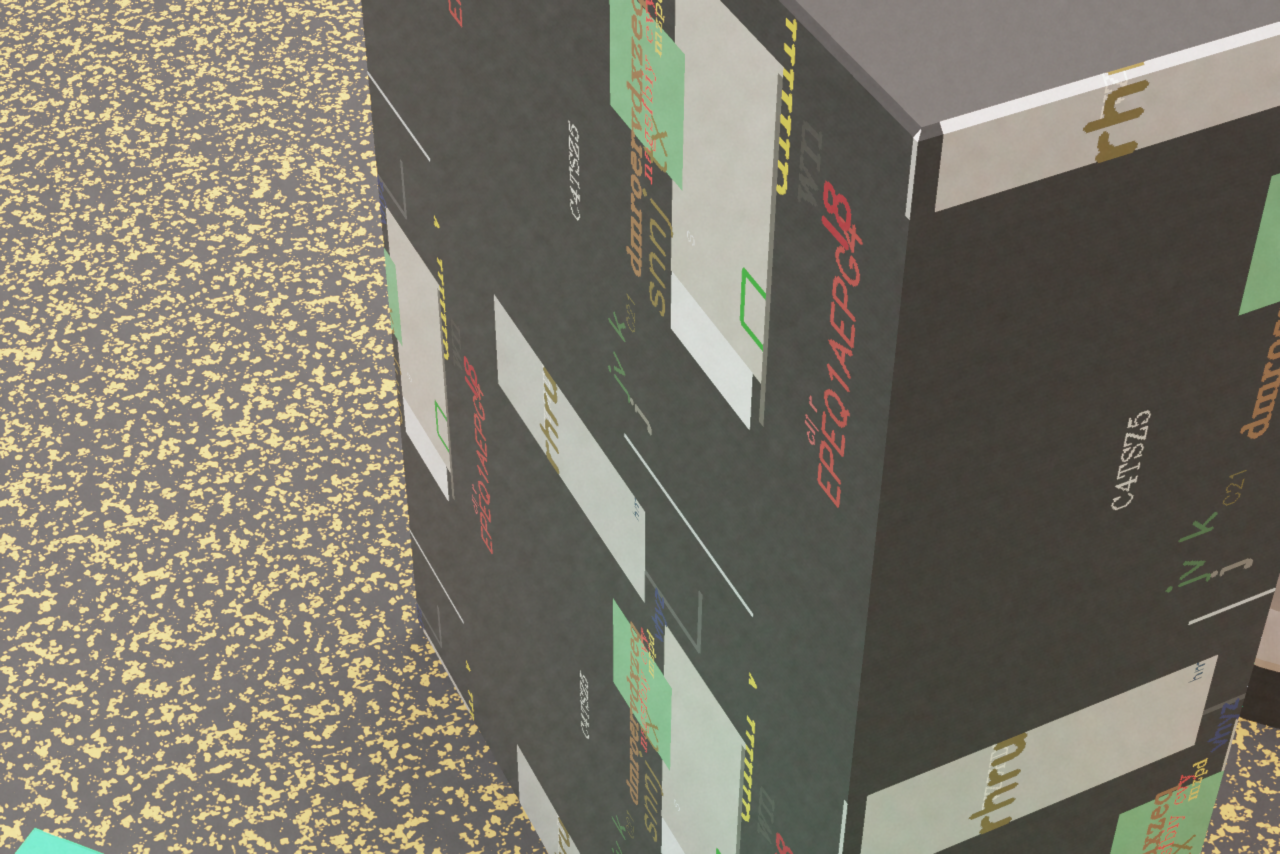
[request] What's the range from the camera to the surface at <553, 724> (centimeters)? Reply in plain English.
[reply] About 37.2cm.
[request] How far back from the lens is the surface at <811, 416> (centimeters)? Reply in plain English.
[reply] 23.8cm.
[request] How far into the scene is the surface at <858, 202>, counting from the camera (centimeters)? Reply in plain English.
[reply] 21.3cm or so.
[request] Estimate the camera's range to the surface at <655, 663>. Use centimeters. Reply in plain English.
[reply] Close to 31.2cm.
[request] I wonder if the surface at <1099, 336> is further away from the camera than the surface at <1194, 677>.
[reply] no
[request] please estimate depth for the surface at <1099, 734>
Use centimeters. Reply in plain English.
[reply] Somewhere near 27.8cm.
